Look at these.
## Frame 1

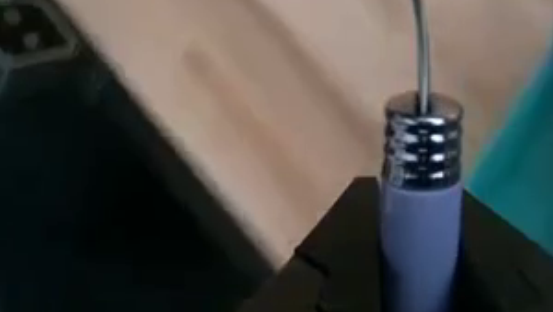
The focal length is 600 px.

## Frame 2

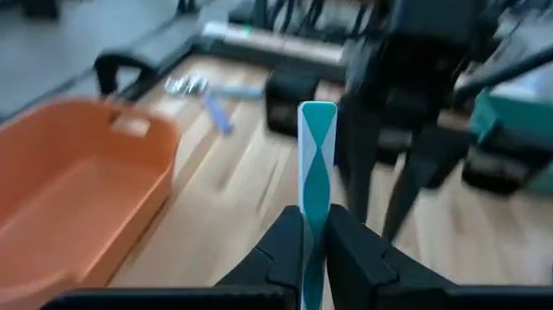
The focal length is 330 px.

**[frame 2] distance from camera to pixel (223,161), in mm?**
413

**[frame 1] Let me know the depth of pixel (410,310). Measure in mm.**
75

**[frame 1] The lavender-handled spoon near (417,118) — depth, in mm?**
72

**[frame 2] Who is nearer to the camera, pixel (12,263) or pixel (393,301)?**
pixel (393,301)

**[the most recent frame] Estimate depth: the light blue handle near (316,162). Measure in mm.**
91

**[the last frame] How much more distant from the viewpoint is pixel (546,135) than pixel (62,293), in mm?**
287

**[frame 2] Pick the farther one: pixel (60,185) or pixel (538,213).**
pixel (538,213)

